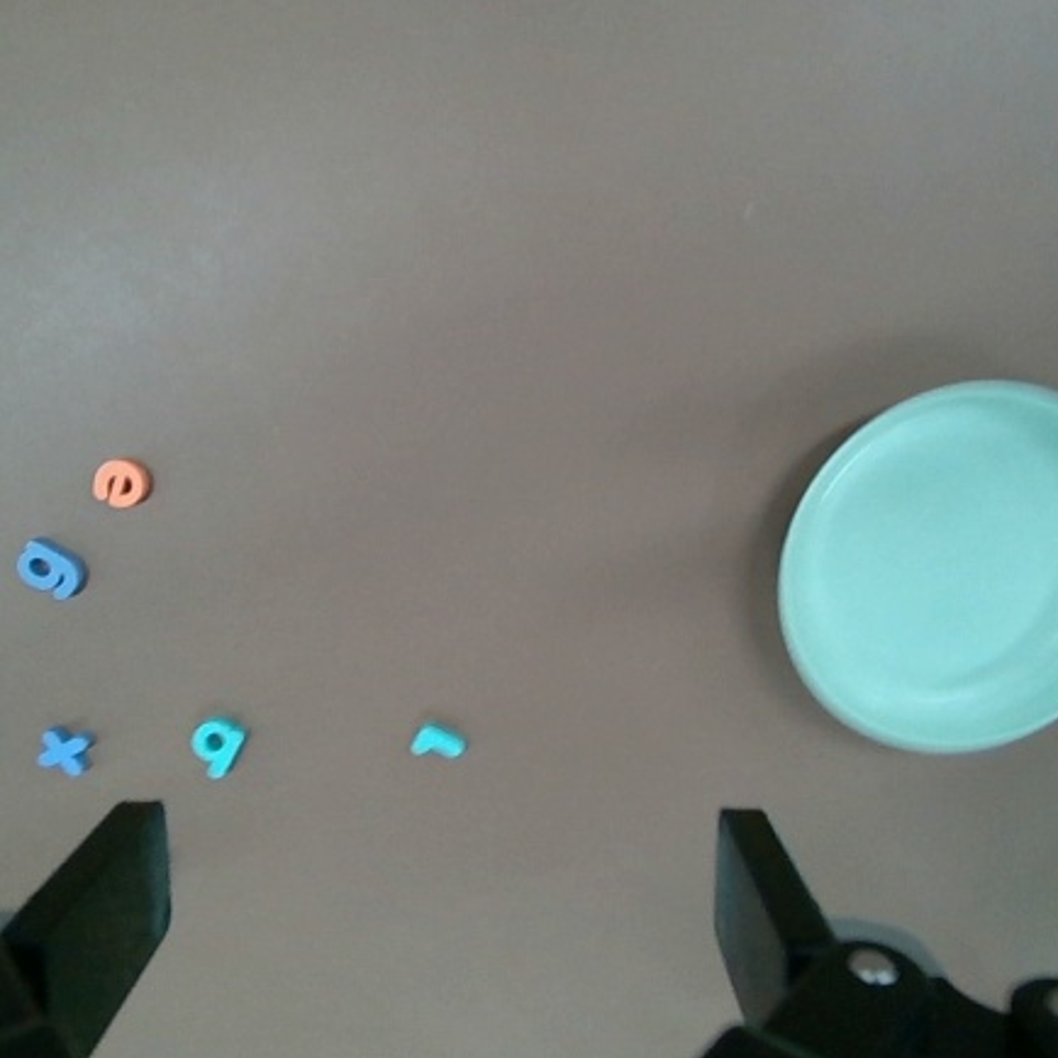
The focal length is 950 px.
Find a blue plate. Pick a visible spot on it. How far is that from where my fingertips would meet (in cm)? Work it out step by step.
Where the fingertips would meet: pixel (450, 829), depth ≈ 16.4 cm
Blue plate: pixel (971, 561), depth ≈ 51.0 cm
Ahead = object depth − fingertip depth = 51.0 − 16.4 = 34.6 cm
Right of the fingertips ≈ 26.0 cm
Down from the fingertips ≈ -1.9 cm
Distance = √(ahead² + right² + down²) = √(34.6² + 26.0² + (-1.9)²) = 43.3 cm
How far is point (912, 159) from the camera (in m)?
0.47
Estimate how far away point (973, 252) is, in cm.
47.9
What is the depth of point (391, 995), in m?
0.57
